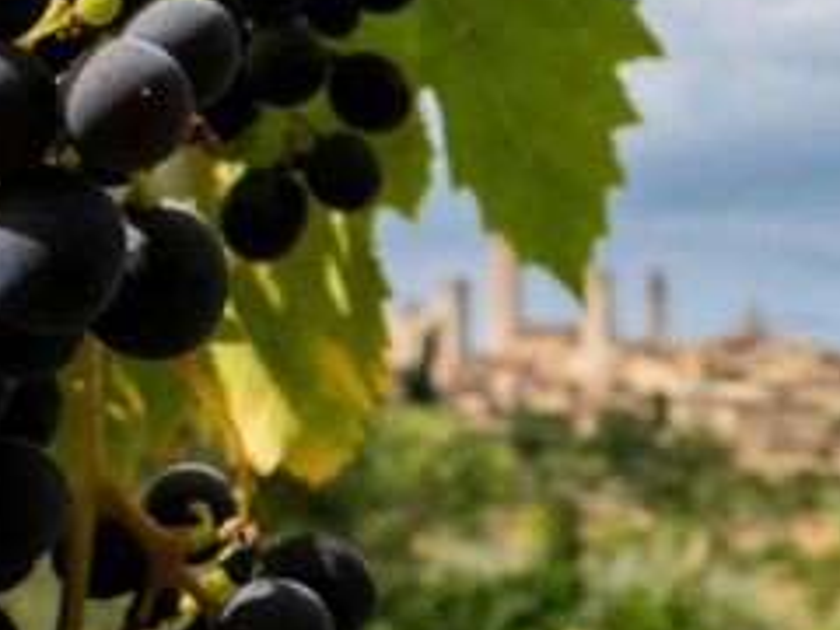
Estimate how far from the lens the grape located at (x=43, y=250) is. [inches] Answer: Its depth is about 12 in.
what's the real distance the vine stem located at (x=78, y=523) to the leaf located at (x=519, y=15)
[inches] Answer: Around 6 in, point to point.
Of the leaf located at (x=519, y=15) and the vine stem located at (x=78, y=523), which has the smaller depth? Answer: The vine stem is the nearer one.
